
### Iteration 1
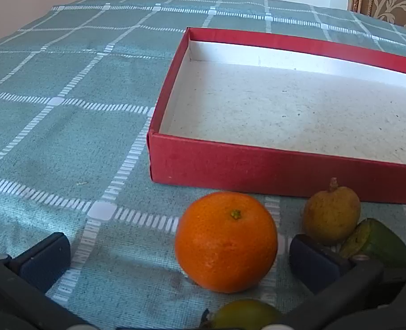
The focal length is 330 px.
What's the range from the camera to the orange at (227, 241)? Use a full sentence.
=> The orange at (227, 241) is at a depth of 12.4 cm.
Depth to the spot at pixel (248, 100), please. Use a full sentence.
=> The distance between the lens and the spot at pixel (248, 100) is 26.5 cm.
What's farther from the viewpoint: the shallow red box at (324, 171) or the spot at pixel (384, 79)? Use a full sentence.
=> Comparing how far the shallow red box at (324, 171) and the spot at pixel (384, 79) are from the camera, the farther is the spot at pixel (384, 79).

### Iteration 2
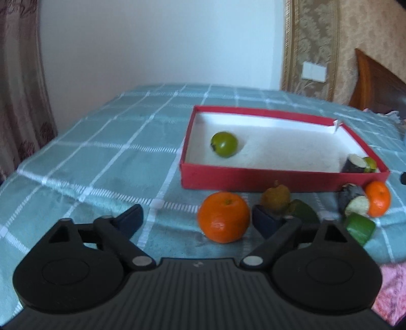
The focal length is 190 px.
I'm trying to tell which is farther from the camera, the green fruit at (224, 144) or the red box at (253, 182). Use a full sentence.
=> For the green fruit at (224, 144) versus the red box at (253, 182), the deeper object is the green fruit.
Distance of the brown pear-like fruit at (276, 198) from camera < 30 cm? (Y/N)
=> Y.
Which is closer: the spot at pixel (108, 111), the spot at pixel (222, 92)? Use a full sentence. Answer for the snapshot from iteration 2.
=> Comparing the spot at pixel (108, 111) with the spot at pixel (222, 92), the nearer to the camera is the spot at pixel (108, 111).

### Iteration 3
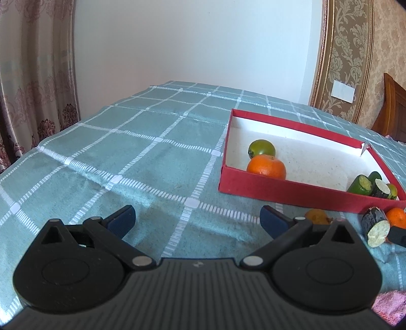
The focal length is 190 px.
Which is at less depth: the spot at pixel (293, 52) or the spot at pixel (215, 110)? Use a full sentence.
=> Between the spot at pixel (293, 52) and the spot at pixel (215, 110), the one more in the foreground is the spot at pixel (215, 110).
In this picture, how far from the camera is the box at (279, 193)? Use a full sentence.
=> The estimated depth of the box at (279, 193) from the camera is 18.0 cm.
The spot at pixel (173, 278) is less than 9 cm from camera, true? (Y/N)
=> Y.

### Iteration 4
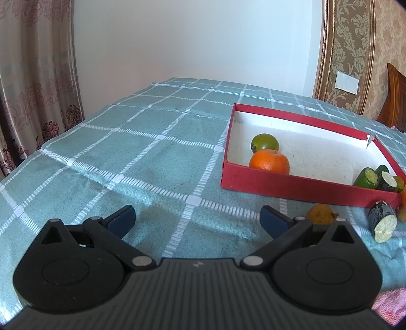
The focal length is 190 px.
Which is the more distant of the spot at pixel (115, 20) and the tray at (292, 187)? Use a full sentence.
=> Of the two, the spot at pixel (115, 20) and the tray at (292, 187), the farther is the spot at pixel (115, 20).

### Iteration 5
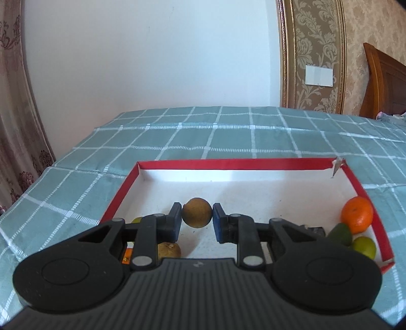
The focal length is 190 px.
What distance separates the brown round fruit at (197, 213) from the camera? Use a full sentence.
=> The distance from the camera to the brown round fruit at (197, 213) is 13.3 cm.
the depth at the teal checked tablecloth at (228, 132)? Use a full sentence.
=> The range from the camera to the teal checked tablecloth at (228, 132) is 42.9 cm.
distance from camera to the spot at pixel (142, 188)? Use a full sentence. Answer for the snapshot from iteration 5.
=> The distance between the lens and the spot at pixel (142, 188) is 27.7 cm.
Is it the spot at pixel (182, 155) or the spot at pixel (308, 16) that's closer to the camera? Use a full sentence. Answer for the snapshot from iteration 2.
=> The nearer to the camera, of the spot at pixel (182, 155) and the spot at pixel (308, 16), is the spot at pixel (182, 155).
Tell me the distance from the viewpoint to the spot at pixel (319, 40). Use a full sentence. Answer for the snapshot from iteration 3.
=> The photo places the spot at pixel (319, 40) at a depth of 62.4 cm.
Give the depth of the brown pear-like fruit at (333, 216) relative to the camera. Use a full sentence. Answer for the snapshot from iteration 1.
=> The distance from the camera to the brown pear-like fruit at (333, 216) is 14.9 cm.
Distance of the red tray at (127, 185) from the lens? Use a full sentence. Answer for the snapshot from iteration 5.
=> The distance between the lens and the red tray at (127, 185) is 24.6 cm.
